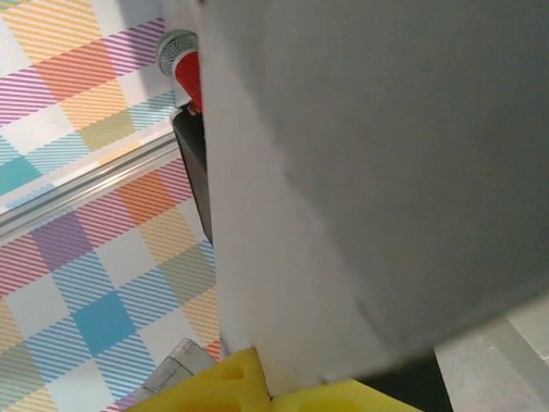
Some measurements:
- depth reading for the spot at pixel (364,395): 2.8 inches
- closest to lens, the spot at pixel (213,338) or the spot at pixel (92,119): the spot at pixel (92,119)
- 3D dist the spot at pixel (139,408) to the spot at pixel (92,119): 26.2 inches
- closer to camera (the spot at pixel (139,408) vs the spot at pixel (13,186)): the spot at pixel (139,408)
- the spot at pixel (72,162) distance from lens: 28.9 inches
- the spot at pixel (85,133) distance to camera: 26.7 inches
